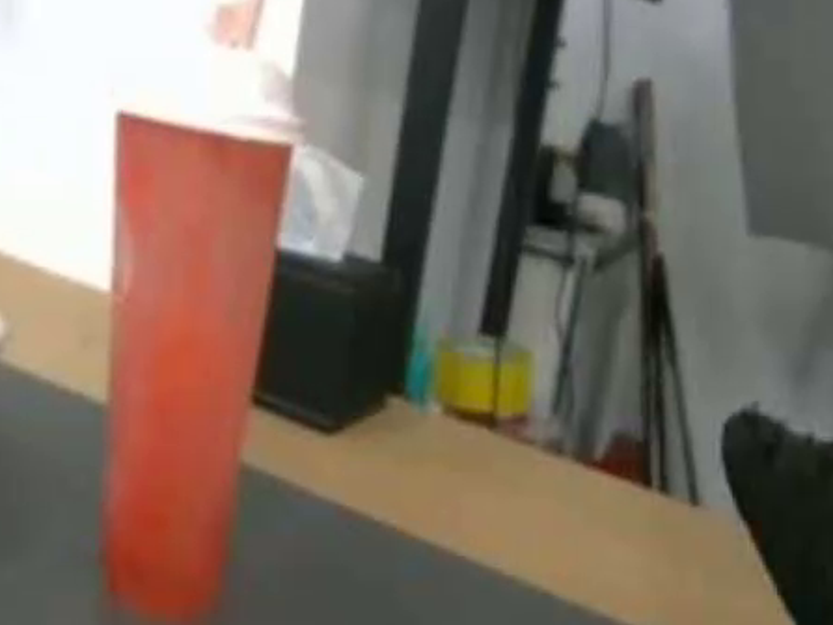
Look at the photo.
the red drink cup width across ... 63 mm.
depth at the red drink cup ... 365 mm.
